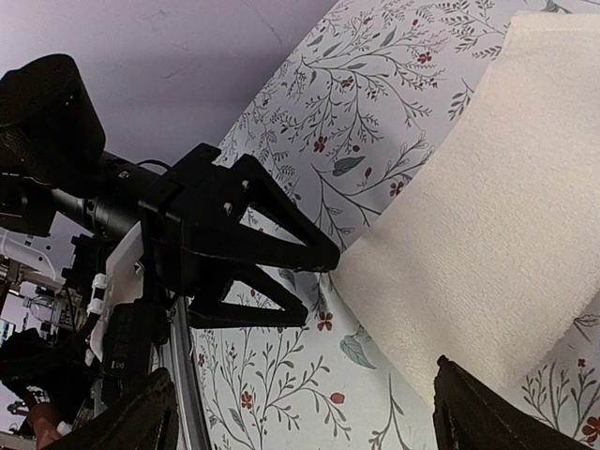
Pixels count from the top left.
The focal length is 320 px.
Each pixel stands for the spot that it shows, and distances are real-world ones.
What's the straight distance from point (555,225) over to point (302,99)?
304 mm

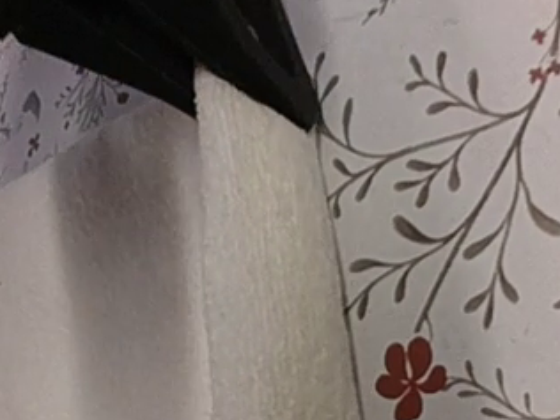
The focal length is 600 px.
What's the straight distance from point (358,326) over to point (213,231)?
46 mm

